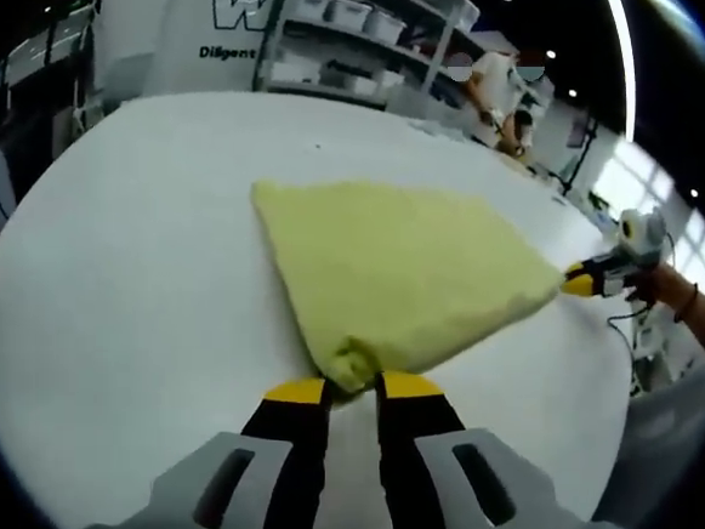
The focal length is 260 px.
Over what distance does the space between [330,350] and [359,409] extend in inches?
1.48

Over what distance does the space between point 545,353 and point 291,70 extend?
7.020 feet

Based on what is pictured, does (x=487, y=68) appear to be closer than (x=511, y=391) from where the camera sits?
No

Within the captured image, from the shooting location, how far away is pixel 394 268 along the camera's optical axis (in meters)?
0.189

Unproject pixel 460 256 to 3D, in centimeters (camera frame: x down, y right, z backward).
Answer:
(-0.7, 10.4, -23.3)

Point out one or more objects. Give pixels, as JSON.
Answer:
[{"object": "bench", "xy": [128, 280]}]

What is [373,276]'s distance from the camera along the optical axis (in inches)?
6.98

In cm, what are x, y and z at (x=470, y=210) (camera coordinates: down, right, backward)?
(-7.8, 17.2, -34.3)

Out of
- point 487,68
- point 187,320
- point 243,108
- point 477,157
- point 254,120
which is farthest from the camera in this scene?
point 487,68

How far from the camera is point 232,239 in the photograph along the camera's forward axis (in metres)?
0.185

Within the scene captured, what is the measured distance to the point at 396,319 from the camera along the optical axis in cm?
14.9

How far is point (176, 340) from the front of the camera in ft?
0.379

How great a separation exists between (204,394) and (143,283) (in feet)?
0.290

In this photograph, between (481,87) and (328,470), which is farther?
(481,87)

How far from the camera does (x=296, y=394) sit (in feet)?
0.285

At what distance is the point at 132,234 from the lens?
0.153 meters

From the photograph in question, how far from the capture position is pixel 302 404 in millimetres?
80

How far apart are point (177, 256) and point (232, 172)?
14.3 cm
